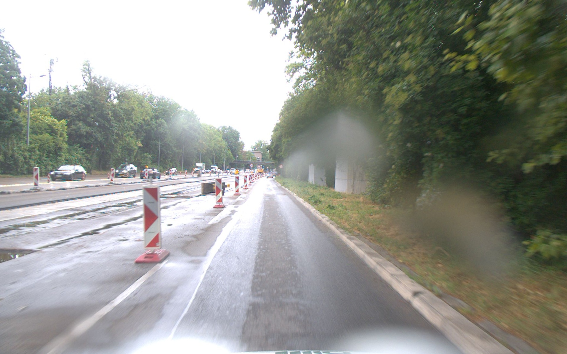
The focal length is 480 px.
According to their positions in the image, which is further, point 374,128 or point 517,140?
point 374,128

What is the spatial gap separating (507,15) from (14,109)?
1900 inches

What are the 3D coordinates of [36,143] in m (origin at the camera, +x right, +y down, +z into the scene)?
(-25.50, -2.97, 48.25)

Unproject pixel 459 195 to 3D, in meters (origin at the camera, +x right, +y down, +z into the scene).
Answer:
(3.03, 0.35, 8.40)

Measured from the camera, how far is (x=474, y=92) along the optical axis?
799 cm

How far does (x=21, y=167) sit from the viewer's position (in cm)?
4510

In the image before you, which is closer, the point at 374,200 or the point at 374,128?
the point at 374,128

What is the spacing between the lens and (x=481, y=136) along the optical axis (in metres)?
8.42

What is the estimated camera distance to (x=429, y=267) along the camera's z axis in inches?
279

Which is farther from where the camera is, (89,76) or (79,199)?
(89,76)

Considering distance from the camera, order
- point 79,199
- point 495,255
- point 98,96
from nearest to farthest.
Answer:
point 495,255
point 79,199
point 98,96

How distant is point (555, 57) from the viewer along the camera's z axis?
503 centimetres

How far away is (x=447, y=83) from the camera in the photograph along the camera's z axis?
866 cm

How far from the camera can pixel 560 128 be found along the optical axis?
19.2 feet

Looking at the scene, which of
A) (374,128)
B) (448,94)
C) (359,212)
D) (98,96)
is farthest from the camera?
(98,96)

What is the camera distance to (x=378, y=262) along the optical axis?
7.79 metres

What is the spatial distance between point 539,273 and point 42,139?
51.9 meters

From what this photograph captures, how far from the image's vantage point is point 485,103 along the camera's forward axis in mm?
7932

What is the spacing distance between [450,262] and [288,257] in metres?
2.91

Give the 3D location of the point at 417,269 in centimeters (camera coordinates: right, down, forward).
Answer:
(186, 131, 688)

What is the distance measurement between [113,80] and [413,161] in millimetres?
72538

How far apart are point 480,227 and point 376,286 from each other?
2.65 metres

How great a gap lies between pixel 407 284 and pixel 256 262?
115 inches
